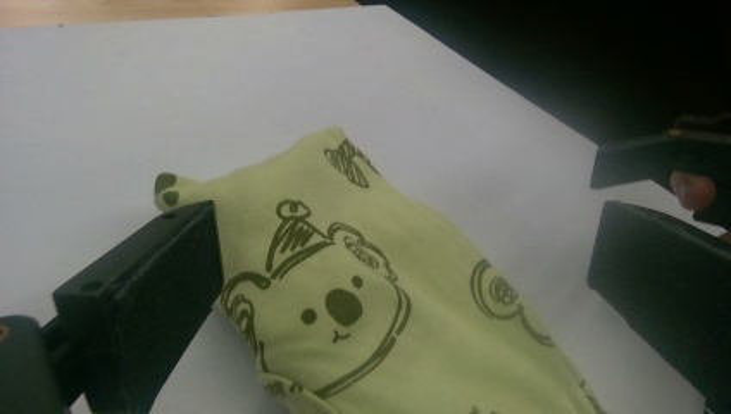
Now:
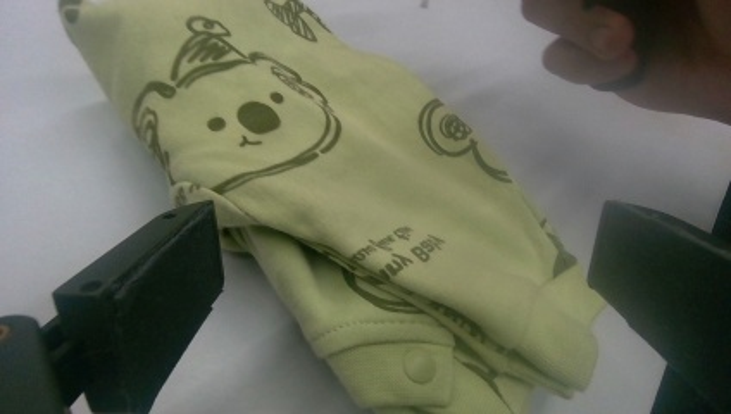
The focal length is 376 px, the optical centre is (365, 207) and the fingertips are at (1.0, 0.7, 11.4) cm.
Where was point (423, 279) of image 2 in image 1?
out of view
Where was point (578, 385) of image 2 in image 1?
out of view
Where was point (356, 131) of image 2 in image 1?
[420, 302]
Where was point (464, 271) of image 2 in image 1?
out of view
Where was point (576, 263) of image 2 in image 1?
out of view
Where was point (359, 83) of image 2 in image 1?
[415, 241]
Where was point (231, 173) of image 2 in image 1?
[331, 377]
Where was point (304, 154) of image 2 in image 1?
[385, 341]
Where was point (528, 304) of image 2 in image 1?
out of view
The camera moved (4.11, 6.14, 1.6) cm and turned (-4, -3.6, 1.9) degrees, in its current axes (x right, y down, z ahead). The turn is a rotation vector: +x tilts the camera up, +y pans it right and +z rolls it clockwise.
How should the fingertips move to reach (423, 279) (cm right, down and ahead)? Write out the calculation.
In image 1: out of view, so can't triangulate
Estimated depth ~ 11.6 cm
Right of the camera = (x - centre x) * depth / focal length = (423 - 365) * 11.6 / 376 = 1.8 cm
Down from the camera = (y - centre y) * depth / focal length = (279 - 207) * 11.6 / 376 = 2.2 cm
Offset = (right, down, depth) - fingertips = (1.8, 2.2, 11.6) - (1.0, 0.7, 11.4) = (0.8, 1.5, 0.2) cm
Between the fingers? maybe
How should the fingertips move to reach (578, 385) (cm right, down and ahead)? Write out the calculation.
In image 1: out of view, so can't triangulate
Estimated depth ~ 12.4 cm
Right of the camera ~ 7.1 cm
Down from the camera ~ 6.0 cm
Offset = (right, down, depth) - fingertips = (7.1, 6.0, 12.4) - (1.0, 0.7, 11.4) = (6.1, 5.3, 1.0) cm
Between the fingers? no
